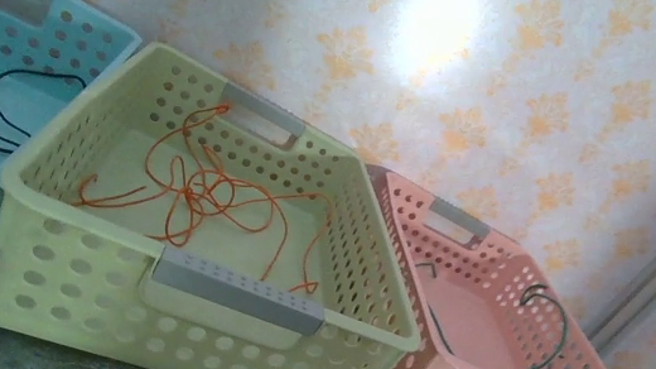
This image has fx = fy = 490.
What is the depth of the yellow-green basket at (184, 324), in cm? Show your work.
Physical span ≈ 21.7 cm
Opposite edges: (3, 164), (401, 276)
Span in pixels = √((401 - 3)² + (276 - 164)²) = 413 px
Distance = focal length · physical span / span in pixels = 490 · 21.7 / 413 = 25.7 cm
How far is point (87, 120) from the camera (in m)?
0.284
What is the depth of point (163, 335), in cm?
24.4
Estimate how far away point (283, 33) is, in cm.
44.8
